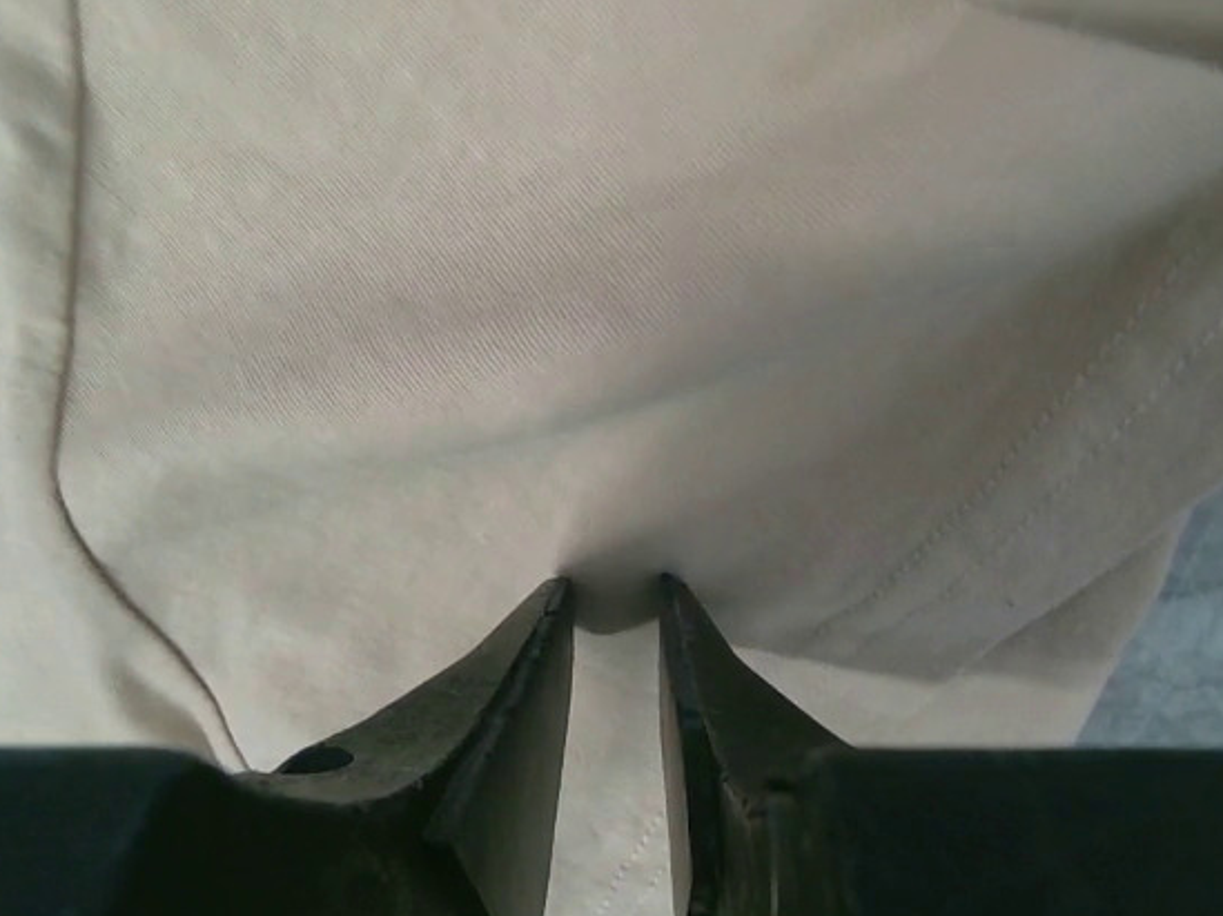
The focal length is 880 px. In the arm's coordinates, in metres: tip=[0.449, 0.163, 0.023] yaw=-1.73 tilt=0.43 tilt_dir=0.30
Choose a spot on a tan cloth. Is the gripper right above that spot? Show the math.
Tan cloth: pixel (582, 252)
Going straight down, the gripper lands at: (614, 596)
Offset right in the picture ≈ -0.003 m
Offset up in the picture ≈ 0.058 m
Picture right, in the arm's axes = (cos(yaw), sin(yaw)) = (cos(-1.73), sin(-1.73)) = (-0.159, -0.987)
Picture up, in the arm's axes = (-sin(yaw), cos(yaw)) = (0.987, -0.159)
Move = offset right × picture right + offset up × picture up = -0.003 × (-0.159, -0.987) + 0.058 × (0.987, -0.159) = (0.058, -0.006) m
Target = tip + move = (0.449, 0.163) + (0.058, -0.006) = (0.507, 0.157) m
Length of the move = √(0.058² + (-0.006)²) = 0.058 m
Lined up (within 0.02 m)? 0.058 ≥ 0.02, so no
